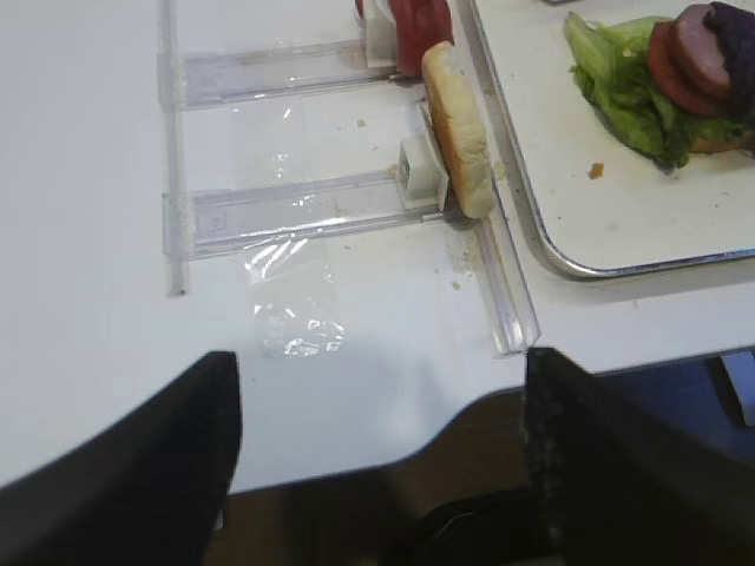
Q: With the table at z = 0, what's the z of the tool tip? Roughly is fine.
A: 0.17 m
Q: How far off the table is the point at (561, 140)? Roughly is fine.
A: 0.00 m
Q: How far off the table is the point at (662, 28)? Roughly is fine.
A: 0.04 m
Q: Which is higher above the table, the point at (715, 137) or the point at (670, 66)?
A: the point at (670, 66)
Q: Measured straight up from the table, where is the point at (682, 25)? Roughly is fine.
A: 0.05 m
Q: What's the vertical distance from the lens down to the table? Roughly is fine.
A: 0.29 m
